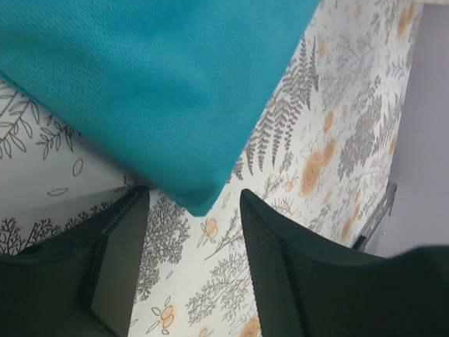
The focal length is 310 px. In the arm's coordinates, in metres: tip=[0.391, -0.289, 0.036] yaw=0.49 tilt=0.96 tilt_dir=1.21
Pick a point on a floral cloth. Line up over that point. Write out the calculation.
Floral cloth: pixel (30, 179)
Spot straight below the gripper: (189, 193)
Gap right in the picture ≈ -0.065 m
Gap up in the picture ≈ 0.021 m
Picture right, in the arm's axes = (cos(yaw), sin(yaw)) = (cos(0.49), sin(0.49)) = (0.882, 0.471)
Picture up, in the arm's axes = (-sin(yaw), cos(yaw)) = (-0.471, 0.882)
Move = gap right × picture right + gap up × picture up = -0.065 × (0.882, 0.471) + 0.021 × (-0.471, 0.882) = (-0.067, -0.012) m
Target = tip + move = (0.391, -0.289) + (-0.067, -0.012) = (0.324, -0.301) m
Distance to move = √((-0.067)² + (-0.012)²) = 0.068 m
Lined up before the move (within 0.02 m)? 0.068 ≥ 0.02, so no
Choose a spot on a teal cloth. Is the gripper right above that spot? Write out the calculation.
Teal cloth: pixel (163, 61)
Spot straight below the gripper: (189, 193)
Gap right in the picture ≈ -0.018 m
Gap up in the picture ≈ 0.063 m
Picture right, in the arm's axes = (cos(yaw), sin(yaw)) = (cos(0.49), sin(0.49)) = (0.882, 0.471)
Picture up, in the arm's axes = (-sin(yaw), cos(yaw)) = (-0.471, 0.882)
Move = gap right × picture right + gap up × picture up = -0.018 × (0.882, 0.471) + 0.063 × (-0.471, 0.882) = (-0.046, 0.047) m
Target = tip + move = (0.391, -0.289) + (-0.046, 0.047) = (0.345, -0.242) m
Distance to move = √((-0.046)² + 0.047²) = 0.066 m
Lined up (within 0.02 m)? 0.066 ≥ 0.02, so no
